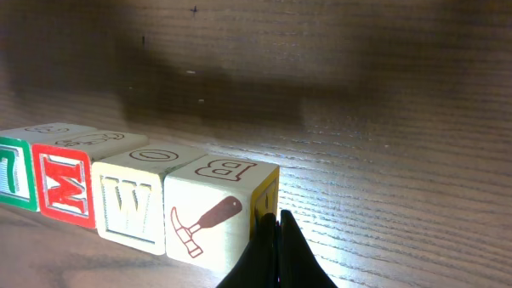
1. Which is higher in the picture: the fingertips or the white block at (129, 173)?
the white block at (129, 173)
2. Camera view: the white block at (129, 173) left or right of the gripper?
left
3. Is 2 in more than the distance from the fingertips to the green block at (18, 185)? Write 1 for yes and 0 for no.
0
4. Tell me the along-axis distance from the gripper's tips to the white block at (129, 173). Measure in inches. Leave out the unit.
0.3
